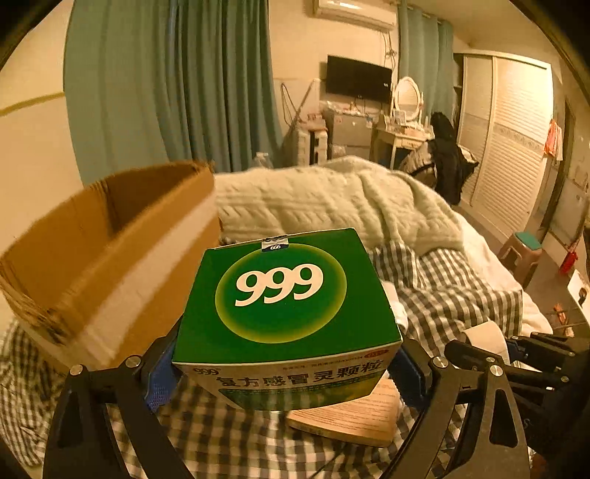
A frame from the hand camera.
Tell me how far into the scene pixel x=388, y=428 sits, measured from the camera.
The depth is 14.3 cm.

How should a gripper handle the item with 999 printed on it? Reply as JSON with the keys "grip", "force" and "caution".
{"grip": "hold it by two opposite sides", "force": "gentle", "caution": "avoid squeezing hard enough to crush the carton"}

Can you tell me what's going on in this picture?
A black two-fingered gripper holds a green and white carton above a checked cloth, with an open cardboard box to the left and a lived-in room behind.

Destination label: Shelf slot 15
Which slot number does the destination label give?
The label gives slot number 15.

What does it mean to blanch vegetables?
Boil briefly, then chill in ice water

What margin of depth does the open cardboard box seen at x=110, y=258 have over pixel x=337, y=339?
Approximately 3.1 cm.

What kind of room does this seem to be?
A bedroom

